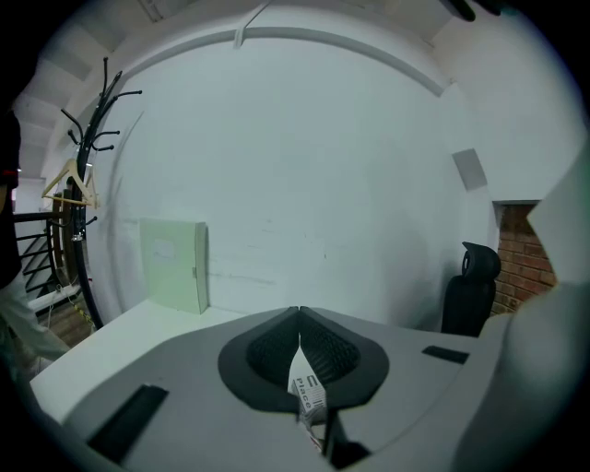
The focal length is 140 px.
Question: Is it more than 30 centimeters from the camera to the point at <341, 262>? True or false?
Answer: true

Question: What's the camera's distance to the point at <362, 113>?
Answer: 41.4 centimeters

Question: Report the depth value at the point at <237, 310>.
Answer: 45.5 centimeters

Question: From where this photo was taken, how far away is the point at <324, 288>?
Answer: 46.4 centimeters

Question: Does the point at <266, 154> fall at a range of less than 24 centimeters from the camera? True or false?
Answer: false

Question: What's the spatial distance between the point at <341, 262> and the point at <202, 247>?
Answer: 46.4 centimeters

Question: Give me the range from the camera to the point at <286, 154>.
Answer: 41.5 centimeters

